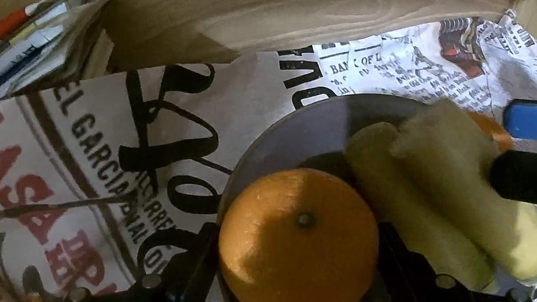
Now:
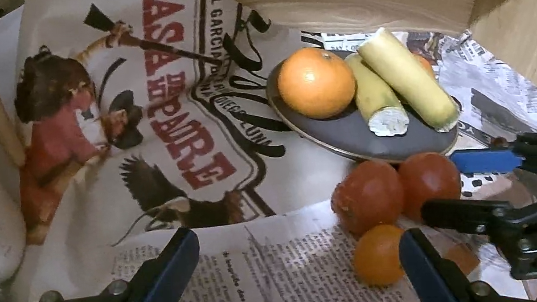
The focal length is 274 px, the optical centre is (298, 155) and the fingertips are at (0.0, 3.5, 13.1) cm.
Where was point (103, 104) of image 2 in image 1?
[16, 287]
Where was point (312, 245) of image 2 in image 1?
out of view
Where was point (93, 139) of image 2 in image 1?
out of view
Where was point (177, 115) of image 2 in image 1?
[103, 287]
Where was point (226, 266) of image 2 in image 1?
out of view
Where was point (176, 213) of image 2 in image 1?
out of view
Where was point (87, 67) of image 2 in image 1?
out of view
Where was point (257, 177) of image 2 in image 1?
out of view
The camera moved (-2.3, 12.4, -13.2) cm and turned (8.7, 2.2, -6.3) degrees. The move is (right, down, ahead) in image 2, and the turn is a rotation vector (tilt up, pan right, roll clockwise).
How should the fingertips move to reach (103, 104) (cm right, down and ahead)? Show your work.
Match in image 1: (16, 287)
Lens distortion: too large to triangulate
Depth by eye ~ 19.9 cm
Right of the camera ~ -17.8 cm
Down from the camera ~ -4.6 cm
From the fingertips = (right, down, depth) - fingertips = (-17.8, -4.6, 19.9) - (0.0, 3.5, 13.1) = (-17.8, -8.1, 6.8) cm
Between the fingers? no
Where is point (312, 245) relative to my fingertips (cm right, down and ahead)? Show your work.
Match in image 1: out of view, so can't triangulate
Depth by eye ~ 15.8 cm
Right of the camera ~ 0.8 cm
Down from the camera ~ 5.4 cm
From the fingertips = (right, down, depth) - fingertips = (0.8, 5.4, 15.8) - (0.0, 3.5, 13.1) = (0.8, 1.9, 2.7) cm
Between the fingers? no
